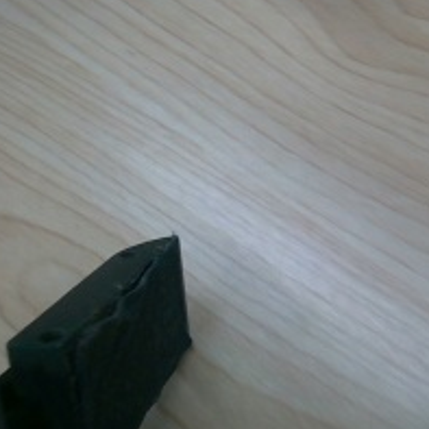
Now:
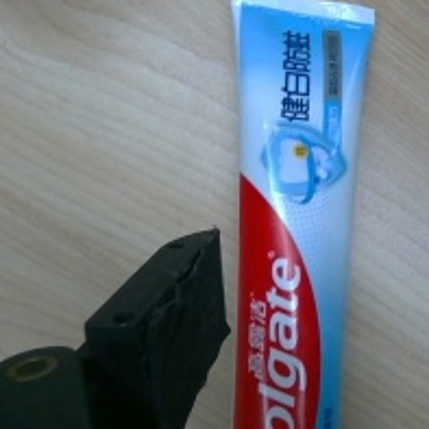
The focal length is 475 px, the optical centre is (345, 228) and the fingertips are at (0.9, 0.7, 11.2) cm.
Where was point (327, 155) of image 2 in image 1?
out of view
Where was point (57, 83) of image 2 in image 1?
[406, 99]
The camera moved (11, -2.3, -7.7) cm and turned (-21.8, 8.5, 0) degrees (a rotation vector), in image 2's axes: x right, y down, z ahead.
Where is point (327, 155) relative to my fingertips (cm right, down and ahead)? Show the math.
Same point in image 1: out of view, so can't triangulate
Depth by eye ≈ 17.3 cm
Right of the camera = (x − centre x) × depth / focal length = (327 − 345) × 17.3 / 475 = -0.7 cm
Down from the camera = (y − centre y) × depth / focal length = (155 − 228) × 17.3 / 475 = -2.7 cm
From the fingertips = (right, down, depth) − fingertips = (-0.7, -2.7, 17.3) − (0.9, 0.7, 11.2) = (-1.6, -3.4, 6.1) cm
Would closing now pinch that exact spot? no
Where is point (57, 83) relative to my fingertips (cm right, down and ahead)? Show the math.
Same point in image 1: (406, 99)
Lens distortion: small
Without the rotation = (406, 99) rotated by (21.8, -8.5, 0) degrees = (340, -128)
Parallax in x = 340 − 57 = 283 px
Pixels from centre = 340 − 345 = -5 px
Depth = (focal length × move right − pixels from centre × move ahead) / parallax = (475 × 11 − (-5) × (-7.7)) / 283 = (5225 − 38.5) / 283 = 5186.5 / 283 = 18.3 cm
Right of the camera = (x − centre x) × depth / focal length = (57 − 345) × 18.3 / 475 = -11.1 cm
Down from the camera = (y − centre y) × depth / focal length = (83 − 228) × 18.3 / 475 = -5.6 cm
From the fingertips = (right, down, depth) − fingertips = (-11.1, -5.6, 18.3) − (0.9, 0.7, 11.2) = (-12.0, -6.3, 7.1) cm
Would closing now pinch that exact spot? no
